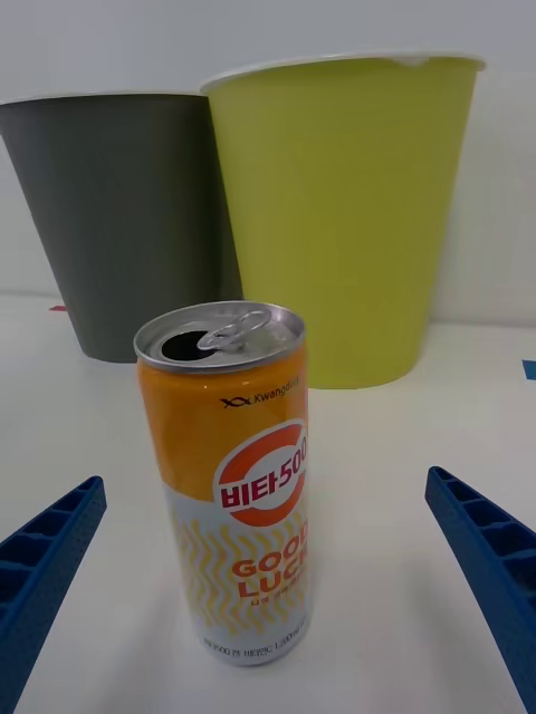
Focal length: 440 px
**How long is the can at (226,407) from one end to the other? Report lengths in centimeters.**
~13.6 cm.

